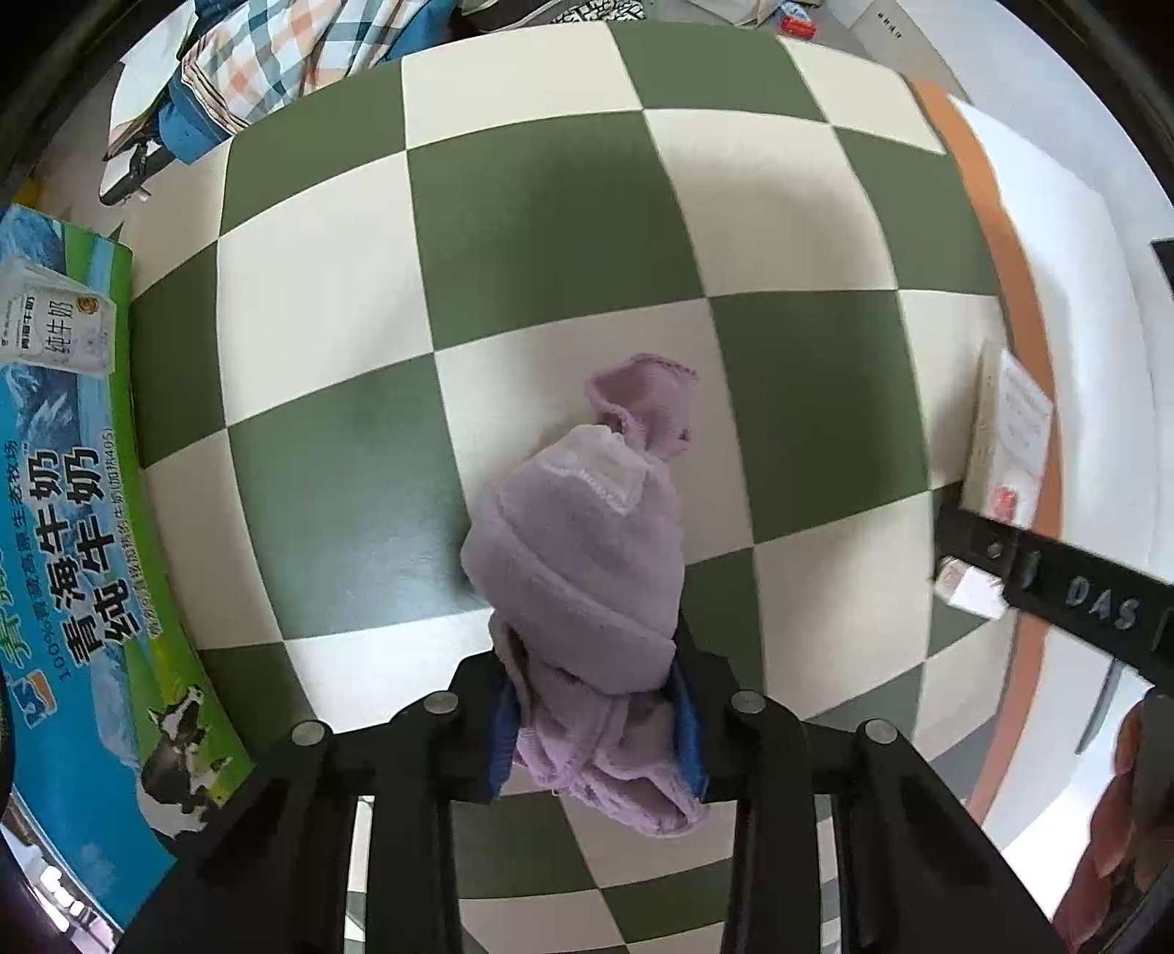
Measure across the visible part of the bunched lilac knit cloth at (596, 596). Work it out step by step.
Real size ≈ 4.2 cm
Endpoints: (484, 599), (681, 595)
Size in pixels = √((681 - 484)² + (599 - 595)²) = 197 px
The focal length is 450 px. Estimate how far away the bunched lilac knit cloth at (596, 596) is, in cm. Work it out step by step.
Depth = focal length · real size / size in pixels = 450 · 4.2 / 197 = 9.6 cm
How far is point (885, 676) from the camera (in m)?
0.13
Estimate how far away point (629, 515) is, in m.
0.09
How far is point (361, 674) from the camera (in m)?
0.12
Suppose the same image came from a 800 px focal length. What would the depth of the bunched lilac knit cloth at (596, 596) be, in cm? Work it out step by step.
Depth = focal length · real size / size in pixels = 800 · 4.2 / 197 = 17.1 cm
